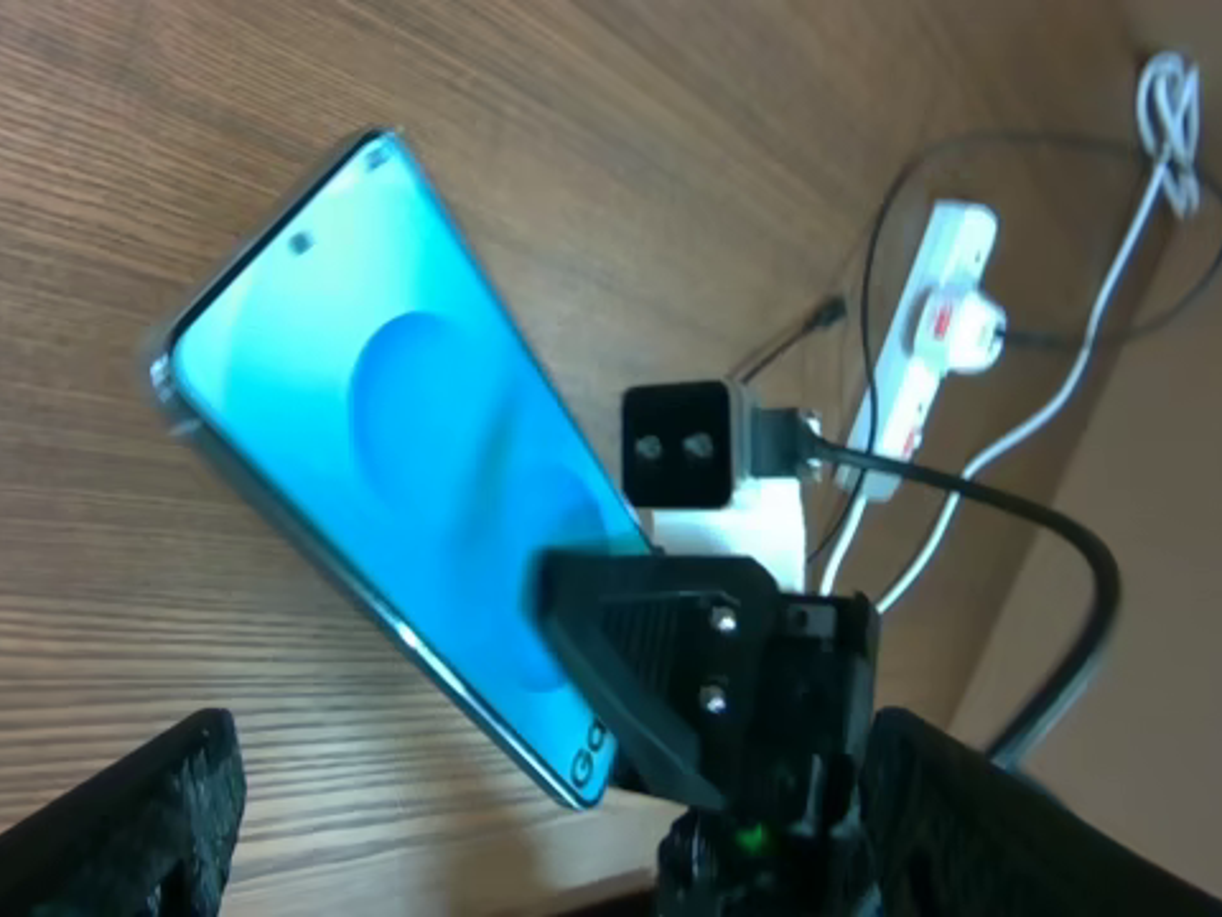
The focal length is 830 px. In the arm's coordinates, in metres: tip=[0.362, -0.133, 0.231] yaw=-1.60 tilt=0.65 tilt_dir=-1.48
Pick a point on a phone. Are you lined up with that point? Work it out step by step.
Phone: at (350, 383)
Going straight down, the gripper lands at: (334, 543)
Offset right in the picture: about 0.009 m
Offset up in the picture: about 0.025 m
Picture right, in the arm's axes = (cos(yaw), sin(yaw)) = (cos(-1.60), sin(-1.60)) = (-0.029, -1.000)
Picture up, in the arm's axes = (-sin(yaw), cos(yaw)) = (1.000, -0.029)
Move = offset right * picture right + offset up * picture up = 0.009 * (-0.029, -1.000) + 0.025 * (1.000, -0.029) = (0.025, -0.010) m
Target = tip + move = (0.362, -0.133) + (0.025, -0.010) = (0.387, -0.143) m
Length of the move = sqrt(0.025^2 + (-0.010)^2) = 0.027 m
Lined up (within 0.02 m)? 0.027 >= 0.02, so no
